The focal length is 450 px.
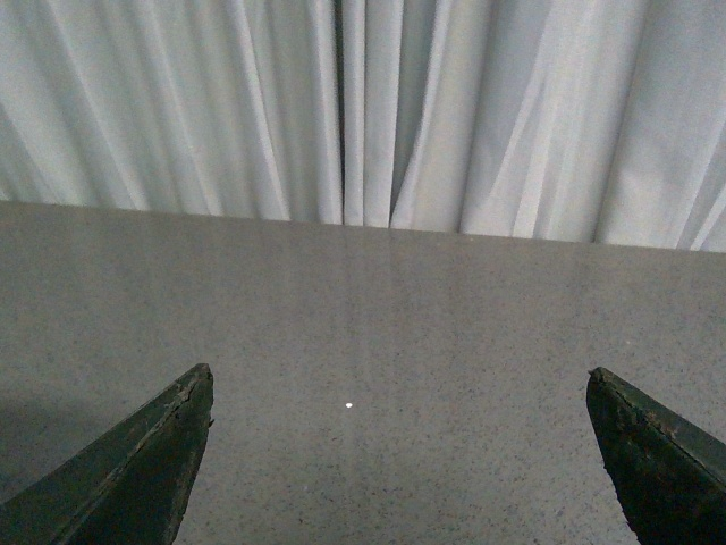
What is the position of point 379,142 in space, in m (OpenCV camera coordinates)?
(0.021, -0.179, 0.597)

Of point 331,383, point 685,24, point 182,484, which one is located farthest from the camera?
point 685,24

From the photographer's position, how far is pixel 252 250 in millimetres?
647

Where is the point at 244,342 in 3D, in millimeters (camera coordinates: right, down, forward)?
(-124, 67, 472)

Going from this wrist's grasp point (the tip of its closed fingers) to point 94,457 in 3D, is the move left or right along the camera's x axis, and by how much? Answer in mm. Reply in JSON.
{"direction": "left", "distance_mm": 49}

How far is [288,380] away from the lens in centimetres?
42.4

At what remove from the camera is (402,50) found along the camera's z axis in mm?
537

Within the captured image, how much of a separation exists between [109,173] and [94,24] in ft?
0.726

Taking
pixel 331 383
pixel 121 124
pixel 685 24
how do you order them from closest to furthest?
pixel 331 383 < pixel 685 24 < pixel 121 124

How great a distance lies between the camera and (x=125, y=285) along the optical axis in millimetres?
573

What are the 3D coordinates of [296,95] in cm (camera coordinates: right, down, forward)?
(-9.1, -24.9, 61.7)

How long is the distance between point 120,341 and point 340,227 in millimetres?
346

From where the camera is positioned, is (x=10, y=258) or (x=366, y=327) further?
(x=10, y=258)

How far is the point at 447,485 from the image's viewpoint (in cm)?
32.9

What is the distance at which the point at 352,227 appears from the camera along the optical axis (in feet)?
2.289

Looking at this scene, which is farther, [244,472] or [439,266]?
[439,266]

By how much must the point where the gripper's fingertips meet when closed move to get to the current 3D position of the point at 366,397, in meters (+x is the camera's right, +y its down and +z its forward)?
(-0.005, 0.085, 0.303)

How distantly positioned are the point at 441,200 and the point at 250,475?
45.7cm

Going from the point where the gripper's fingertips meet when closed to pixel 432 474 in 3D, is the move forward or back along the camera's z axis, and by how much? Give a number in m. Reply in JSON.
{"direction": "forward", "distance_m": 0.237}

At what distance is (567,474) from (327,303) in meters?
0.298

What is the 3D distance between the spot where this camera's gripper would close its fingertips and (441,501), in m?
0.262

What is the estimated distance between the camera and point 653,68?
1.618 ft

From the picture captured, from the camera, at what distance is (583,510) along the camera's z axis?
310 millimetres

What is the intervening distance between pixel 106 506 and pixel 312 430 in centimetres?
32.3

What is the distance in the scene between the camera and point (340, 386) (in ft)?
1.366

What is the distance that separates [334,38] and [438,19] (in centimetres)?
12.9

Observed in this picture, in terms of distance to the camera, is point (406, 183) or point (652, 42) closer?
point (652, 42)
